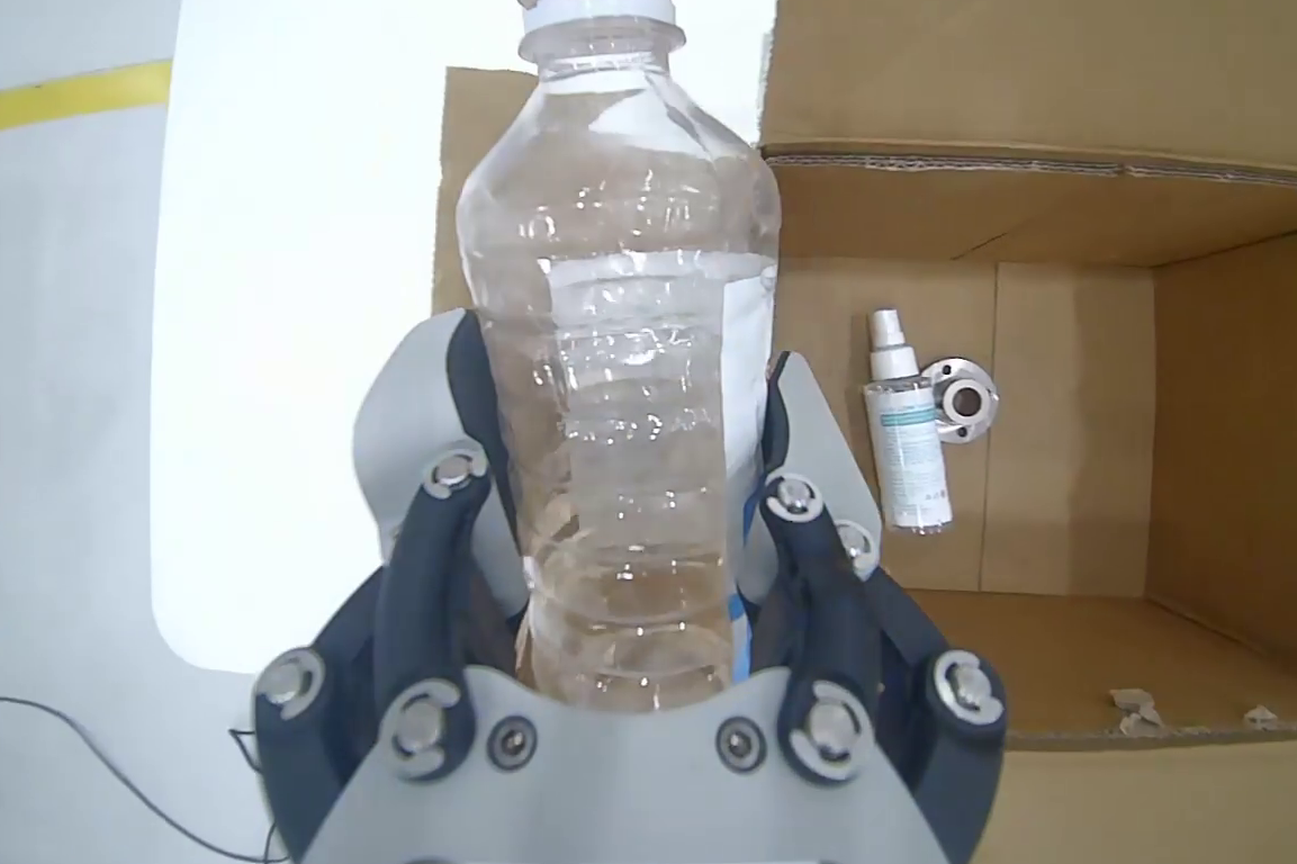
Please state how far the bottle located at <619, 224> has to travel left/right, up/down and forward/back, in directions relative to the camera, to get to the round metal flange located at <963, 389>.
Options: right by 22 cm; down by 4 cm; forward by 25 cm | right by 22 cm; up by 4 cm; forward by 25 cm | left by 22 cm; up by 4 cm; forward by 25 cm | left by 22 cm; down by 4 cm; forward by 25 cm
right by 22 cm; down by 4 cm; forward by 25 cm
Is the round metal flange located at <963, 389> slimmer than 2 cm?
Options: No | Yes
No
